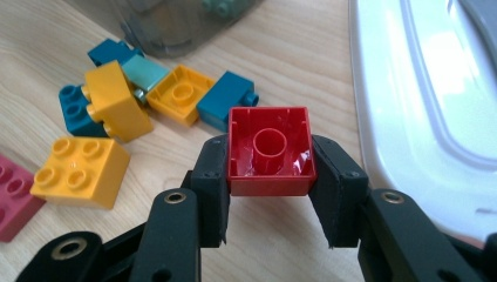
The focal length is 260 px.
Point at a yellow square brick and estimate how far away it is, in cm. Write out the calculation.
Location: (77, 179)
Edges: (77, 204), (83, 138)
Span in pixels = √((83 − 77)² + (204 − 138)²) = 66 px
True span ≈ 3.3 cm
Depth = focal length × true span / span in pixels = 260 × 3.3 / 66 = 13.0 cm
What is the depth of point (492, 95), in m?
0.140
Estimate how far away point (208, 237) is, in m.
0.076
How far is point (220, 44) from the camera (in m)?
0.191
